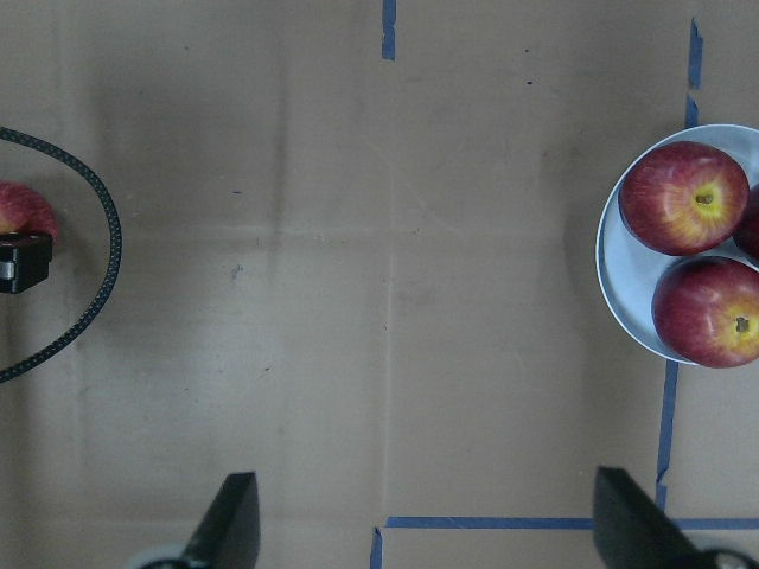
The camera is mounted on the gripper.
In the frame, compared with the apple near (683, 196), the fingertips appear lower.
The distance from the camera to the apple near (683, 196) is 0.36 m.
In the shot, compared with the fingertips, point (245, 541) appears lower.
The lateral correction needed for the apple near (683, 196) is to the right.
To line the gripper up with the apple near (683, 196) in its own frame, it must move 0.09 m up.
